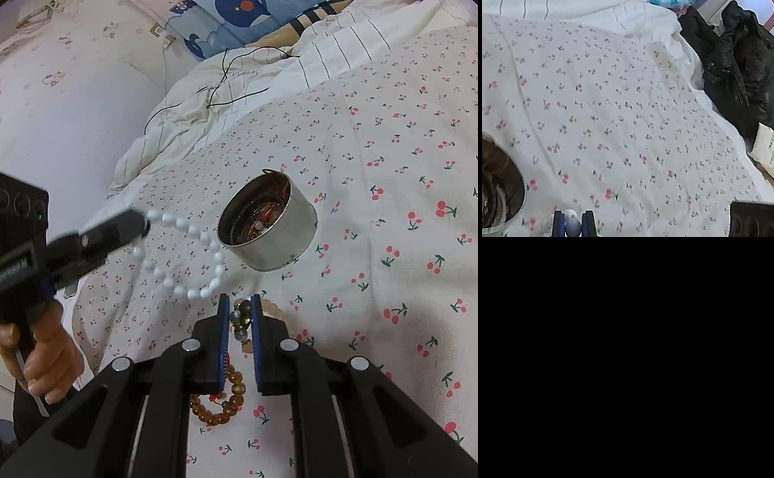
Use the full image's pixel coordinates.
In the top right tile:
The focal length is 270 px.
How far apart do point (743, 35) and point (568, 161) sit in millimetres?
936

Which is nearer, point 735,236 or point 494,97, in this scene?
point 735,236

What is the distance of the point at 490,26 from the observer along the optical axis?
389 mm

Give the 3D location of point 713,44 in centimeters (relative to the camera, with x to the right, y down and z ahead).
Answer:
(35.3, -30.1, 103.2)

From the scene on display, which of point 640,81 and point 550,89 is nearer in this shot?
point 550,89

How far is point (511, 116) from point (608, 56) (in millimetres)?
303

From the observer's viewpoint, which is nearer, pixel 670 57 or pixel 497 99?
pixel 497 99

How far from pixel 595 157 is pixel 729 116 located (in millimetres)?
648

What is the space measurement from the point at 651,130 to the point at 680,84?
1.030 ft

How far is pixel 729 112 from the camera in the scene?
86.4 cm

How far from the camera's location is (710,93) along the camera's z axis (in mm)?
897

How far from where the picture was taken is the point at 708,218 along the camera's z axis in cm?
44.2

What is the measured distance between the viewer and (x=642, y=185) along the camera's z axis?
0.376m

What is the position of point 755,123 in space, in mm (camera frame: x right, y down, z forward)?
(438, 5, 844)

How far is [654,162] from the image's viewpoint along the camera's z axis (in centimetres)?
43.4

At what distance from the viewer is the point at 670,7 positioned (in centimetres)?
105.2

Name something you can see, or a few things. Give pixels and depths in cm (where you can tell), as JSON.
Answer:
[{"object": "cherry-print bedsheet", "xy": [615, 130], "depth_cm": 41.3}, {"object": "white bead bracelet", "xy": [573, 233]}]

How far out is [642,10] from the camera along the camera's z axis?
2.789 feet
